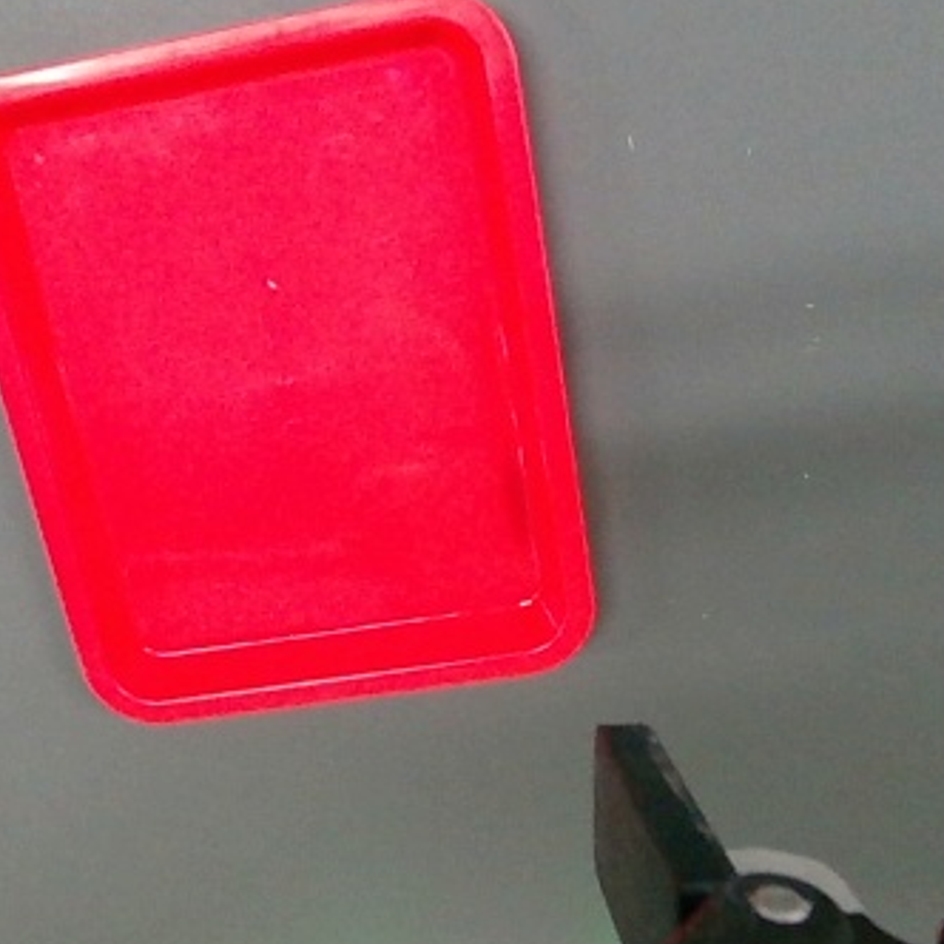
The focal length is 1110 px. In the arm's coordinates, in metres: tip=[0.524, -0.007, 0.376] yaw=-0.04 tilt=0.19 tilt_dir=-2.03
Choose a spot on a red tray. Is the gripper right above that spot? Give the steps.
Red tray: at (254, 257)
Going straight down, the gripper lands at: (386, 309)
Error right in the image ≈ -0.062 m
Error up in the image ≈ 0.027 m
Image right, in the arm's axes = (cos(yaw), sin(yaw)) = (cos(-0.04), sin(-0.04)) = (0.999, -0.040)
Image up, in the arm's axes = (-sin(yaw), cos(yaw)) = (0.040, 0.999)
Move = error right * image right + error up * image up = -0.062 * (0.999, -0.040) + 0.027 * (0.040, 0.999) = (-0.061, 0.029) m
Goal = tip + move = (0.524, -0.007) + (-0.061, 0.029) = (0.463, 0.022) m
Length of the move = sqrt((-0.061)^2 + 0.029^2) = 0.068 m
Lined up (within 0.02 m)? 0.068 >= 0.02, so no
